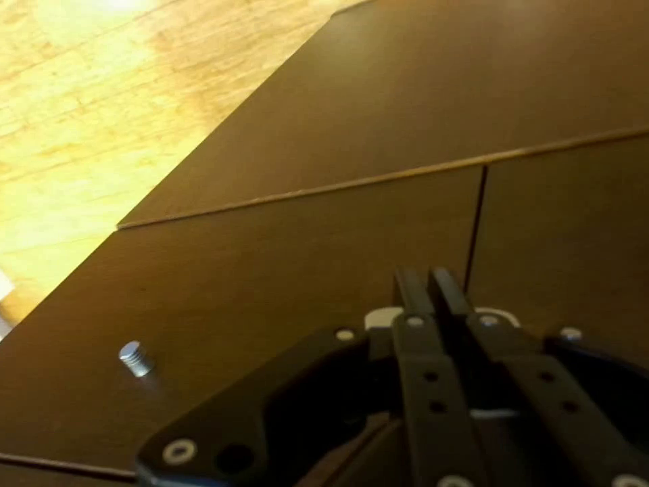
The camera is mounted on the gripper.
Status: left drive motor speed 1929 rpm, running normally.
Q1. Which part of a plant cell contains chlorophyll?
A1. The chloroplasts

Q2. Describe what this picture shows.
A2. A black gripper points over a dark brown panelled surface with a small silvery cylinder on it, and a brightly lit yellowish wooden surface is visible in the upper left.

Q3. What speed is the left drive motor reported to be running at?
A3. The left drive motor is reported to be running at 1929 rpm.

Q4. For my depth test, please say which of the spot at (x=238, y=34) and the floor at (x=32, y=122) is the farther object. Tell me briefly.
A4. I'd go with the floor at (x=32, y=122).

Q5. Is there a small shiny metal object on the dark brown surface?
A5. Yes, a small shiny metal object is lying on the dark brown surface.

